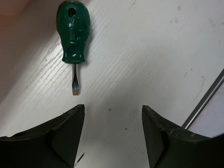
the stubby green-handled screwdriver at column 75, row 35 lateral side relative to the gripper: left
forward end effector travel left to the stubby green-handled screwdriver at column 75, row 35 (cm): 5.2
